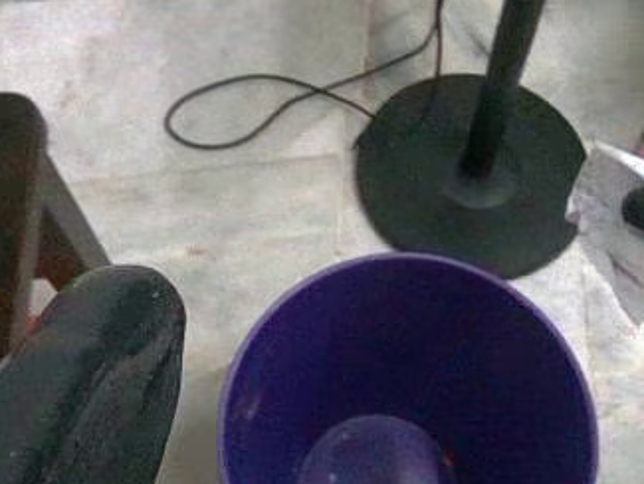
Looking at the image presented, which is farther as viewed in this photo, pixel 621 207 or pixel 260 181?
pixel 260 181

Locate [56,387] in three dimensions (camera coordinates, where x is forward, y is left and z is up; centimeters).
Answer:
(7.1, 2.3, -1.3)

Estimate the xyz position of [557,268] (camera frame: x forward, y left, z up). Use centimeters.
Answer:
(97.3, -29.0, -3.3)

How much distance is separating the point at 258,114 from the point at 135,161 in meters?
0.167

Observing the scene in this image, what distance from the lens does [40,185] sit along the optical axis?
534 mm

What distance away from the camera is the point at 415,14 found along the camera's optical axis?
1136 millimetres

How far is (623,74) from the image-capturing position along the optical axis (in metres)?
1.107

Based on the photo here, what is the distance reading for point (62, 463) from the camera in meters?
0.066

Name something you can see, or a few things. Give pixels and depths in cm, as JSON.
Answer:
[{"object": "crumpled white paper", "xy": [621, 227], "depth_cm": 38.7}, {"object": "bin", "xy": [407, 433], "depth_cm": 86.6}]

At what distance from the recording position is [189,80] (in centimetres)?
107.8

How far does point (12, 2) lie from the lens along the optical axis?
1117 mm

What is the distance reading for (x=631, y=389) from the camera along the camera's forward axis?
0.908 meters

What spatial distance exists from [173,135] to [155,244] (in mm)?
153

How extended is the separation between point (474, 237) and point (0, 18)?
2.247ft

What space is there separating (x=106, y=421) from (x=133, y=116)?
1018 mm

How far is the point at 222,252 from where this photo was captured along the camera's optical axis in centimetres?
97.2

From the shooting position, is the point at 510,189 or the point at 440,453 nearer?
the point at 440,453

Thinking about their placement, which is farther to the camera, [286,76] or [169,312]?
[286,76]
